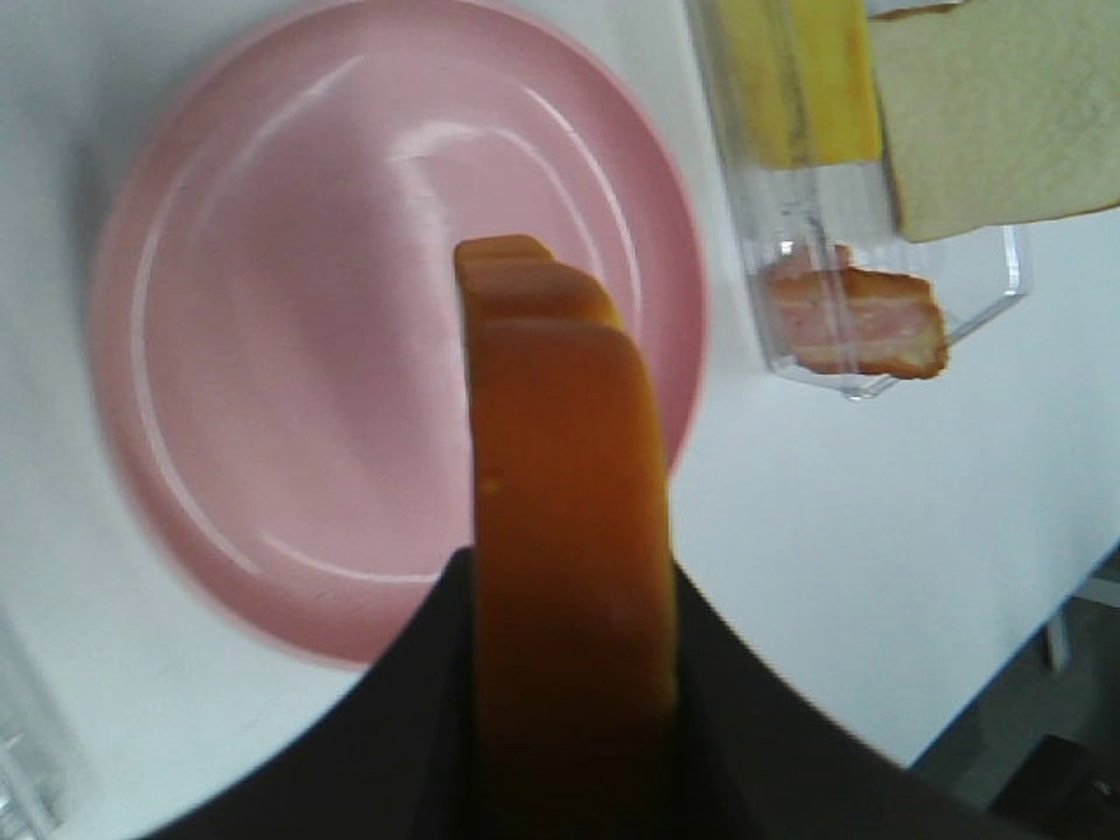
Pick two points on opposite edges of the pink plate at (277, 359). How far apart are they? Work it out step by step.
Real span ≈ 20.0 cm
Edges: (126, 475), (646, 122)
Span in pixels = √((646 - 126)² + (475 - 122)²) = 628 px
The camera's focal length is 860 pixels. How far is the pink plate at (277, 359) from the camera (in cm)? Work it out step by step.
Distance = focal length · real span / span in pixels = 860 · 20.0 / 628 = 27.4 cm
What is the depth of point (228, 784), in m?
0.275
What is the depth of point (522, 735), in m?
0.077
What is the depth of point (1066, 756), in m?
0.536
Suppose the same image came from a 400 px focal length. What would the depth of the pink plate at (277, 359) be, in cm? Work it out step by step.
Distance = focal length · real span / span in pixels = 400 · 20.0 / 628 = 12.7 cm
